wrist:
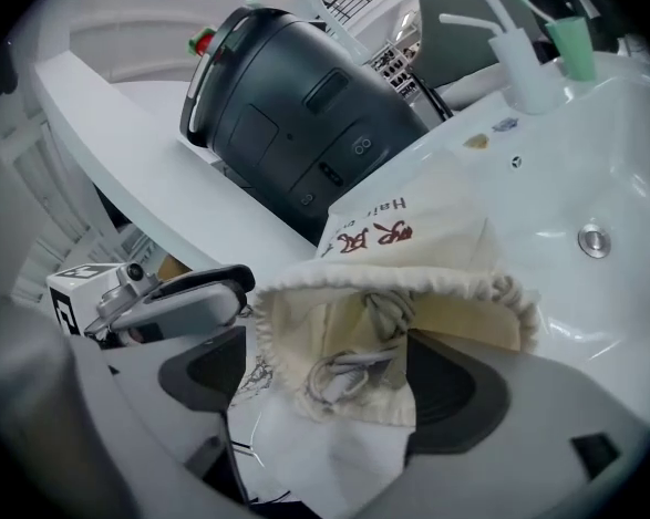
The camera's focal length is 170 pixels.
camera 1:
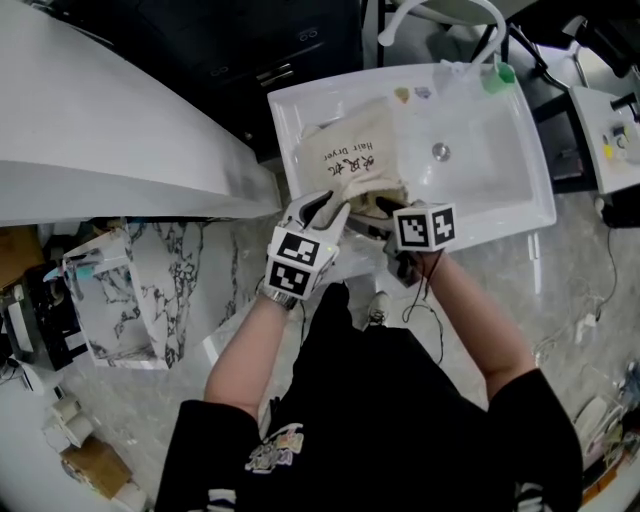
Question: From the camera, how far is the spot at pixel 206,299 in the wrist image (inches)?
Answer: 3.4

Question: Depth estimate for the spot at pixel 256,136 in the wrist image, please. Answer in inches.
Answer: 15.5

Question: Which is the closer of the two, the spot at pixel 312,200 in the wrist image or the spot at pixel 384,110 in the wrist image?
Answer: spot at pixel 384,110 in the wrist image

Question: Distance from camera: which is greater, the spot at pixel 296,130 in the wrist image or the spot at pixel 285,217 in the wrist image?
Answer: spot at pixel 285,217 in the wrist image

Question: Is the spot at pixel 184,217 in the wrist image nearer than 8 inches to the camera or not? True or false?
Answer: False

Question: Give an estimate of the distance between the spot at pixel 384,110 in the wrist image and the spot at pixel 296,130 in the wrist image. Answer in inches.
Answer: 9.3

